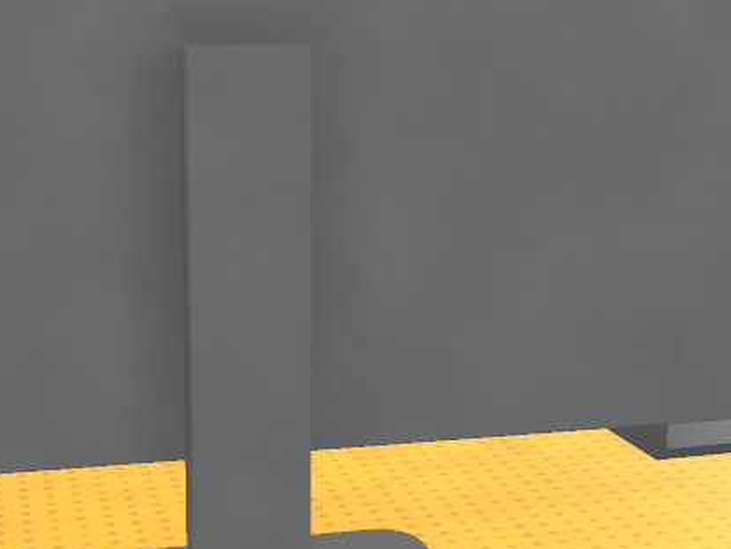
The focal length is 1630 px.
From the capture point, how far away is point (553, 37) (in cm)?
78.8

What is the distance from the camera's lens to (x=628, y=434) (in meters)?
1.103

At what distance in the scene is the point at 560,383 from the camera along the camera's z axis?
2.695 feet

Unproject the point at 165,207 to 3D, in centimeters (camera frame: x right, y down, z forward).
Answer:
(-9.2, -3.1, 75.6)

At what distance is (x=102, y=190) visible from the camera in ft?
2.452

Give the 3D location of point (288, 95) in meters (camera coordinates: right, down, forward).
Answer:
(-0.034, -0.080, 0.734)

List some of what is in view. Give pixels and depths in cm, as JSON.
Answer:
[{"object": "monitor", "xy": [225, 181], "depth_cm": 73.4}]

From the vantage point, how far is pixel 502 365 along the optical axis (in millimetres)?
812

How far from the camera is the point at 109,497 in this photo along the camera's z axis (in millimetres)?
992

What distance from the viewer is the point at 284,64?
2.397 ft

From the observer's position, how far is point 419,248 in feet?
2.592
